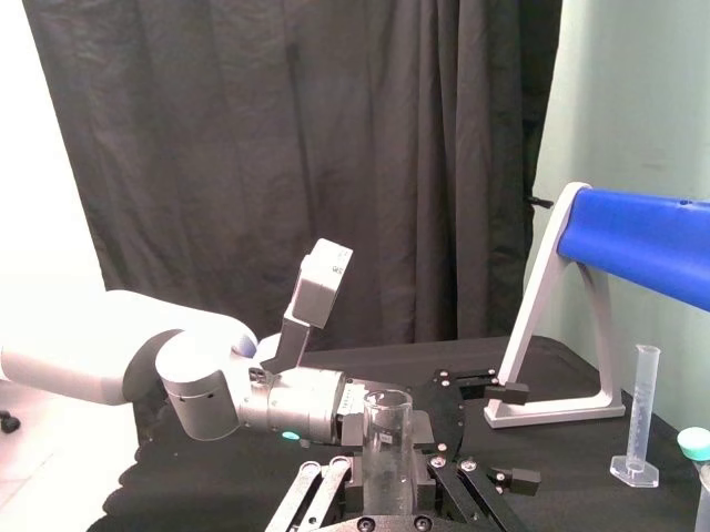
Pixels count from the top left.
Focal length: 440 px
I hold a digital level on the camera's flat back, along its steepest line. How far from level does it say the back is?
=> 75°.
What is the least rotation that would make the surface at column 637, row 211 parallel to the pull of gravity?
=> 13°.
